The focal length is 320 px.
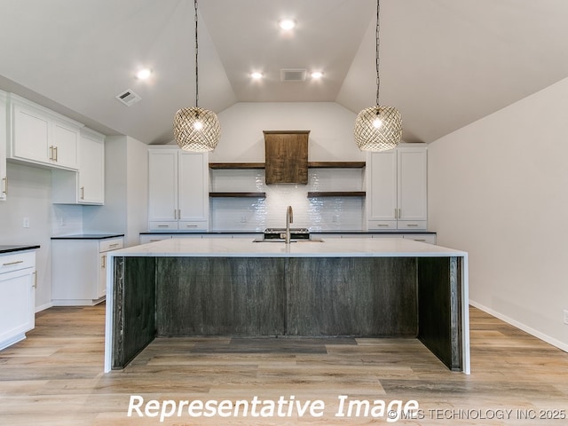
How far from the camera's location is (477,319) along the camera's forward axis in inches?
135

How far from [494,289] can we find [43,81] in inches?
198

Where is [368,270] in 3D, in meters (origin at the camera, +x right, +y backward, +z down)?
(0.77, -2.85, 0.52)

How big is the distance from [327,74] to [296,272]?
2.96 metres

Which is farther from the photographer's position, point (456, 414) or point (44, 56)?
point (44, 56)

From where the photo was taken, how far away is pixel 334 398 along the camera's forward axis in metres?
1.95

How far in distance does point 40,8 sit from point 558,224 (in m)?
4.44

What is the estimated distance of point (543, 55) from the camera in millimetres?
2518

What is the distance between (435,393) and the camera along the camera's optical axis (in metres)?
1.99

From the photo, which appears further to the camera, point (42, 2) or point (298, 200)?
point (298, 200)

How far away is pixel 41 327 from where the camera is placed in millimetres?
3211

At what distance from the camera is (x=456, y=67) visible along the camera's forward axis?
315 cm

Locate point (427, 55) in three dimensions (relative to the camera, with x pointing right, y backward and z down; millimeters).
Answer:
(1463, -3221, -1608)

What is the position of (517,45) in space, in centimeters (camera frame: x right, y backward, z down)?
(190, -256, -136)

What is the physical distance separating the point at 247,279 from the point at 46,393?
1.56m

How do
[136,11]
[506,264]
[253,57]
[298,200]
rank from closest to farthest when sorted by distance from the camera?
[136,11] < [506,264] < [253,57] < [298,200]

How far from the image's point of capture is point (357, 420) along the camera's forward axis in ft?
5.76

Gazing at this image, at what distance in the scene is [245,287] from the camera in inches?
112

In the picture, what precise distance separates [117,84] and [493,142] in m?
4.21

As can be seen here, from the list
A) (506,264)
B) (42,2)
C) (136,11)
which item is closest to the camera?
(42,2)

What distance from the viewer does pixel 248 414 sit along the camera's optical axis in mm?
1799

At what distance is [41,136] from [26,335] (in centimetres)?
200

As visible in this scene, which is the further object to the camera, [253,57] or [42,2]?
[253,57]
